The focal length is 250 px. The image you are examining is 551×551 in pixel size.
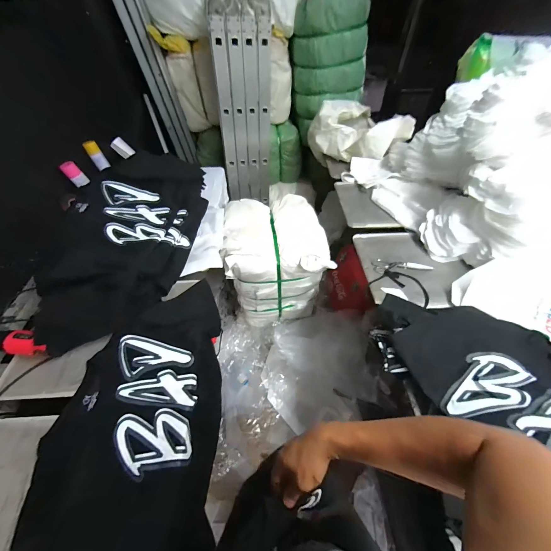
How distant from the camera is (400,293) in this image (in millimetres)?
926

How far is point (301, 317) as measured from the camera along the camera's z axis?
1.652m

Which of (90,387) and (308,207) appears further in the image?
(308,207)

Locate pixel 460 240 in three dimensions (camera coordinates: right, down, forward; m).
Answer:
(0.723, -0.139, 0.986)

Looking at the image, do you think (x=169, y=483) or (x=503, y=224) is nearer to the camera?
(x=169, y=483)

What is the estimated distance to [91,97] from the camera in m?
1.477

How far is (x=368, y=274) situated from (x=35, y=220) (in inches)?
57.22

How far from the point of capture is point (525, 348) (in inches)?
26.21

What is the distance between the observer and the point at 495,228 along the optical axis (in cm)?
86.8

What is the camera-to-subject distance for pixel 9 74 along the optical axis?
1.003 metres

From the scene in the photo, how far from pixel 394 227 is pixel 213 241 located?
858 millimetres

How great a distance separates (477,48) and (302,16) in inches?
37.72

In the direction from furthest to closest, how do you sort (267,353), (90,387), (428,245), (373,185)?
(267,353)
(373,185)
(428,245)
(90,387)

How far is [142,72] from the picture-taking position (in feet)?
5.655

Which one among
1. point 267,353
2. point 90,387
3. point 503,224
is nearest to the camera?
point 90,387

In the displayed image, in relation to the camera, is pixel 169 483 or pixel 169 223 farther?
pixel 169 223

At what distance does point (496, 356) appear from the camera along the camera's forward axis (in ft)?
2.103

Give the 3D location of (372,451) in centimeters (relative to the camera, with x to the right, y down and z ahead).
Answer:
(13.2, 24.0, 34.3)

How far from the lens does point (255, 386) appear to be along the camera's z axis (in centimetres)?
145.7

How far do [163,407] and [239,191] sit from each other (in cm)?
142.7

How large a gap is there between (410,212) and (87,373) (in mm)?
1400

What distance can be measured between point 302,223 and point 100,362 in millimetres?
1020

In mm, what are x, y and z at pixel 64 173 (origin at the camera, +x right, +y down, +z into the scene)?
(-1056, -513, 1260)
